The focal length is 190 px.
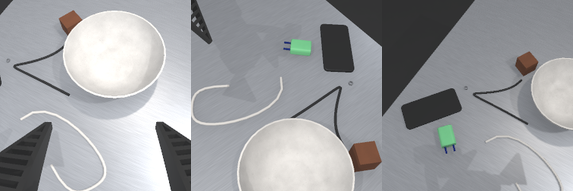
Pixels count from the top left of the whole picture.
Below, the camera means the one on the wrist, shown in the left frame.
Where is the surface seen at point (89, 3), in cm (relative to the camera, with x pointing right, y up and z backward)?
(-1.7, 23.9, -46.0)

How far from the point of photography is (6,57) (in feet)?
1.409

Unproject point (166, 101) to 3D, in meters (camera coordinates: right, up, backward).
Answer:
(0.138, -0.012, -0.357)

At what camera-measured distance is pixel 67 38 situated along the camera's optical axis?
0.351 metres

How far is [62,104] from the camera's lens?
1.232 ft

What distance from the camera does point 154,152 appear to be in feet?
1.076

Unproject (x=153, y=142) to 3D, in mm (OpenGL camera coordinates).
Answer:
(105, -88, -334)

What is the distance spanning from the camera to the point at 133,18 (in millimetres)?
364

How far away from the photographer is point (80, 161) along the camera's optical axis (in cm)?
33.6

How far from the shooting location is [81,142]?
348mm

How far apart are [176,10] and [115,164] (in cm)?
39.7

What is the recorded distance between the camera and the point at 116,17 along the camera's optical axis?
37.4cm

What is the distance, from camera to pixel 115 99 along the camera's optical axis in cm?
36.8
